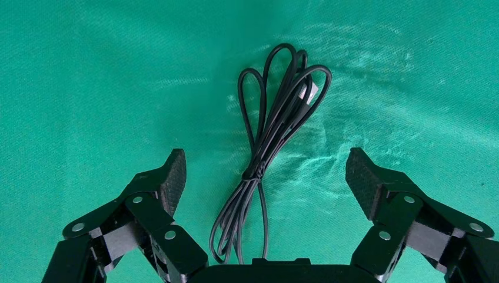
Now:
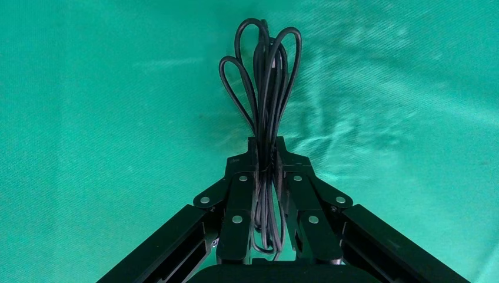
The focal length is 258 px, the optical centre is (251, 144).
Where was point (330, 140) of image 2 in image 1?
[334, 160]
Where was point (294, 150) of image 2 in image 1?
[298, 169]
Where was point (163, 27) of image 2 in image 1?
[171, 47]
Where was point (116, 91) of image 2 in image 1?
[123, 108]
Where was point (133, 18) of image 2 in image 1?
[141, 37]
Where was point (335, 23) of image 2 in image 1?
[343, 46]
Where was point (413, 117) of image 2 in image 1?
[416, 139]
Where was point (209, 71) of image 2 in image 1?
[216, 90]
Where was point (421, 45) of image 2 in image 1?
[427, 69]
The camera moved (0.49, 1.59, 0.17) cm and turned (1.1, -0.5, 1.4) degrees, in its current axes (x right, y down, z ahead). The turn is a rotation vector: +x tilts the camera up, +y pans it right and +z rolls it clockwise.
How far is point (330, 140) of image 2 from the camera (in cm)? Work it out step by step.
Same point in image 1: (334, 160)
Lens distortion: small
With the camera's turn undone = (334, 160) rotated by (-1.1, 0.5, -1.4) degrees = (337, 163)
Shift in y = 163 − 140 = 23 px
Pixels from centre = 163 − 144 = 19 px
Depth = (focal length × move down − pixels from centre × move ahead) ÷ shift = (258 × 1.59 − 19 × 0.17) ÷ 23 = (410.22 − 3.23) ÷ 23 = 406.99 ÷ 23 = 17.7 cm
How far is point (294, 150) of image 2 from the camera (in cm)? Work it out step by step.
Same point in image 1: (298, 169)
Lens distortion: small
With the camera's turn undone = (298, 169) rotated by (-1.1, 0.5, -1.4) degrees = (301, 173)
Shift in y = 173 − 150 = 23 px
Pixels from centre = 173 − 144 = 29 px
Depth = (focal length × move down − pixels from centre × move ahead) ÷ shift = (258 × 1.59 − 29 × 0.17) ÷ 23 = (410.22 − 4.93) ÷ 23 = 405.29 ÷ 23 = 17.6 cm
